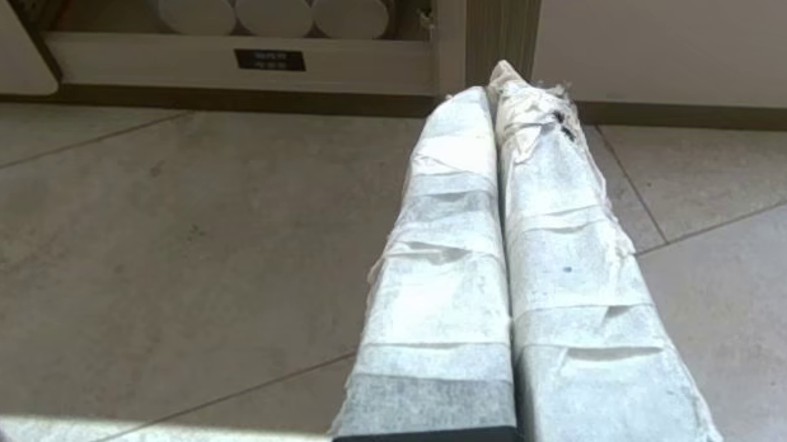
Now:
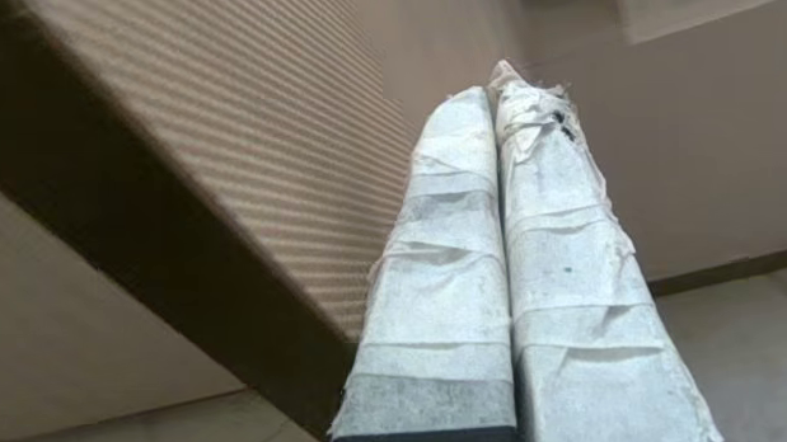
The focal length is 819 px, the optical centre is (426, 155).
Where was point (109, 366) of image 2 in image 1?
out of view
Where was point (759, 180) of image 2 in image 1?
[621, 13]
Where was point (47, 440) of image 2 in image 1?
out of view
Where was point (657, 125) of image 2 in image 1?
out of view
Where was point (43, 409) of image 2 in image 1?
out of view
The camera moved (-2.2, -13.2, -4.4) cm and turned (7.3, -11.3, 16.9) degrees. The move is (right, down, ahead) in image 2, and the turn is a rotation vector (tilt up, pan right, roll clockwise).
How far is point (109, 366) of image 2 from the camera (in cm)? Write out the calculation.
Same point in image 1: out of view, so can't triangulate
Depth ≈ 93.7 cm
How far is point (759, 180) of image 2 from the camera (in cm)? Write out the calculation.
Same point in image 1: (621, 13)
Lens distortion: small
Corrected for the turn = (621, 13) rotated by (-7.3, 11.3, -16.9) degrees = (757, 35)
Parallax in y = 35 - 180 = -145 px
Pixels from centre = 35 - 155 = -120 px
Depth = (focal length × move down - pixels from centre × move ahead) / parallax = (819 × (-13.2) - (-120) × (-4.4)) / (-145) = (-10810.8 - 528) / (-145) = -11338.8 / (-145) = 78.2 cm
